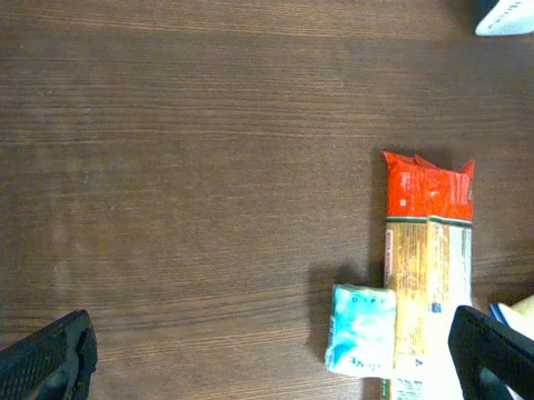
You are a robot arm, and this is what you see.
end effector approach distance the white barcode scanner at (512, 17): 34.9 cm
forward gap from the jaw tips along the gripper's axis to the orange pasta pack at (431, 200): 22.8 cm
lateral correction for the white barcode scanner at (512, 17): right: 24.7 cm
the orange pasta pack horizontal side vs hand: right
vertical fingertip jog to the white barcode scanner at (512, 17) in wrist frame: up: 8.1 cm
